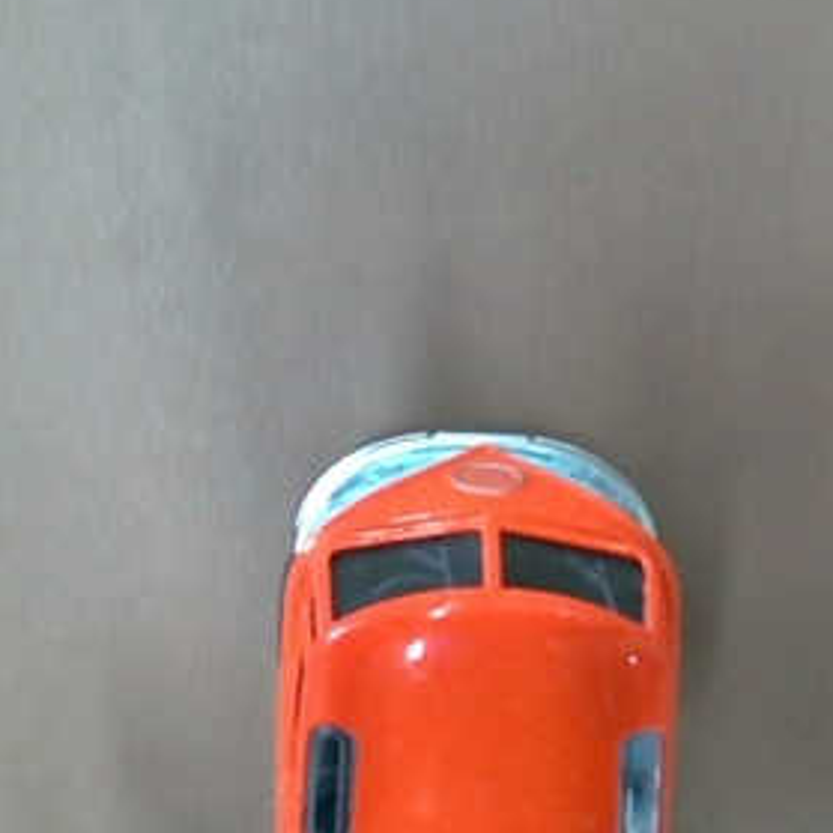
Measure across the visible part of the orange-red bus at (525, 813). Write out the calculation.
Actual size ≈ 4.5 cm
Endpoints: (279, 813), (670, 813)
Size in pixels = 670 − 279 = 391 px
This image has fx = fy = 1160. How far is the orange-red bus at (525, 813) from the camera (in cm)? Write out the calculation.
Distance from the camera = focal length × actual size ÷ size in pixels = 1160 × 4.5 ÷ 391 = 13.4 cm
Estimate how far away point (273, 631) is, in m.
0.17
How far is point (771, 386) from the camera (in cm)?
16.9
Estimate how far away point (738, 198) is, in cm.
16.4
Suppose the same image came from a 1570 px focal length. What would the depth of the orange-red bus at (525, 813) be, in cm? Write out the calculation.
Distance from the camera = focal length × actual size ÷ size in pixels = 1570 × 4.5 ÷ 391 = 18.1 cm
